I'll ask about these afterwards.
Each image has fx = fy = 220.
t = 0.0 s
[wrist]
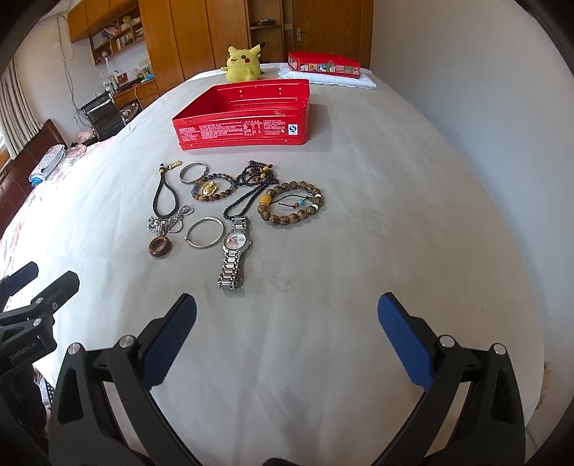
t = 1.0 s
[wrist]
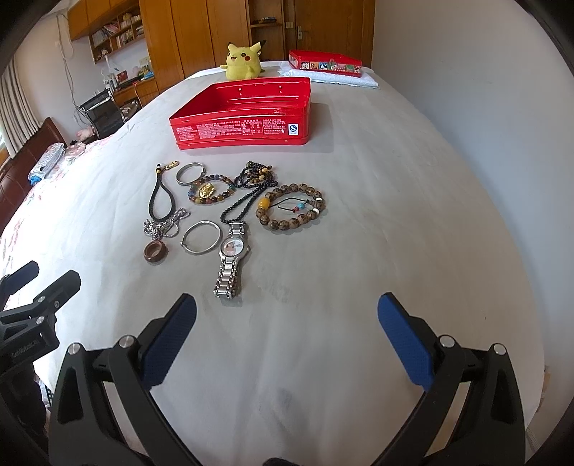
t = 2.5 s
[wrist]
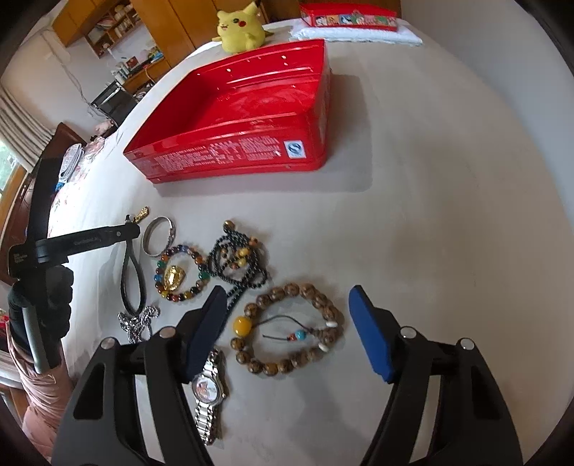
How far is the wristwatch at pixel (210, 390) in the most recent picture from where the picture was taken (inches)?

That's 5.3 in.

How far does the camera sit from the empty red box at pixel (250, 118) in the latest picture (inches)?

It's about 6.2 in away.

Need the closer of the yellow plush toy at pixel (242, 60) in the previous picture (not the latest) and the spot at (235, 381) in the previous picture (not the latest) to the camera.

It looks like the spot at (235, 381) in the previous picture (not the latest) is nearer.

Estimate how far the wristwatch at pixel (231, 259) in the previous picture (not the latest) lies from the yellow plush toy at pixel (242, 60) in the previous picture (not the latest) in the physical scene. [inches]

Straight line: 28.0 in.

